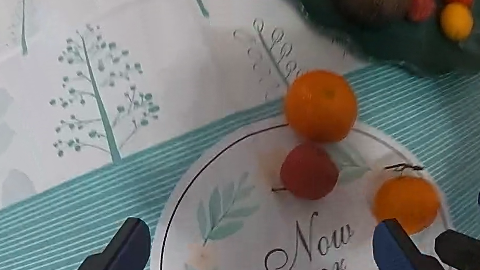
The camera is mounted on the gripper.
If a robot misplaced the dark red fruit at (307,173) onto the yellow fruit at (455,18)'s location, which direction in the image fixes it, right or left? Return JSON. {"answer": "left"}
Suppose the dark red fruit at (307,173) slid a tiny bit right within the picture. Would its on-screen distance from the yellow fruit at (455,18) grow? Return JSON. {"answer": "no"}
